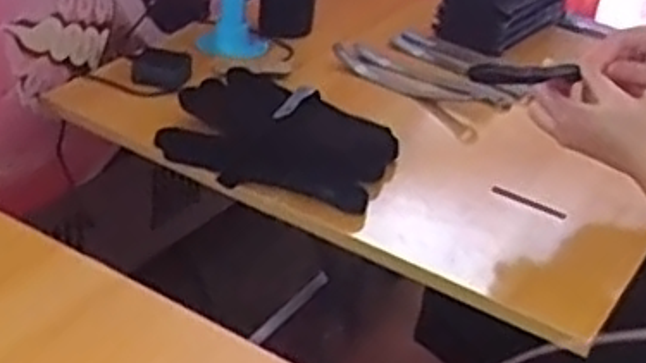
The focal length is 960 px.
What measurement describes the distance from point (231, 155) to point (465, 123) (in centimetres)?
31.6

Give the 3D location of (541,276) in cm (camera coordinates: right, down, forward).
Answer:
(21.8, 9.4, 98.0)

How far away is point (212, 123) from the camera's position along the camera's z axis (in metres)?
0.969

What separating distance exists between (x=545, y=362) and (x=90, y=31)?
59.7 cm

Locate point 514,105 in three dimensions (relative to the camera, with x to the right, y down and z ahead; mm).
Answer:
(210, -84, 1070)

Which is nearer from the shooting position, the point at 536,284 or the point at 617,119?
the point at 617,119

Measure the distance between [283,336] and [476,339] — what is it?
55.3 centimetres

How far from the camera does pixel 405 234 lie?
867mm

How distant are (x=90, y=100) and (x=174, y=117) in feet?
0.349

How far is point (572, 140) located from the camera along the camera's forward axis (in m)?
0.859

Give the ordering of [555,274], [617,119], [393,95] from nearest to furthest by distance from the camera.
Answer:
[617,119]
[555,274]
[393,95]

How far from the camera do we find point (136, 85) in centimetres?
103.2

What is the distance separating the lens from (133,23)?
1.121 metres

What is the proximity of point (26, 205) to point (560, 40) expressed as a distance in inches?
28.89

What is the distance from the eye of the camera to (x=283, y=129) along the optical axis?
0.954 m

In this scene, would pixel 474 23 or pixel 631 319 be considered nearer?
pixel 631 319

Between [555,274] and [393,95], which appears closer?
[555,274]

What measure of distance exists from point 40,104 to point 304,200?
350 millimetres

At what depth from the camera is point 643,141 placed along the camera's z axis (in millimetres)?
835

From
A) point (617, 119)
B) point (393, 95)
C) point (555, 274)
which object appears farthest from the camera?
point (393, 95)

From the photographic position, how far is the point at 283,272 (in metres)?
1.514

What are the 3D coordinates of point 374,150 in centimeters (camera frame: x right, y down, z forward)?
(5.1, -3.1, 95.9)

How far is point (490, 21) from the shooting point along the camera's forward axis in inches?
48.53
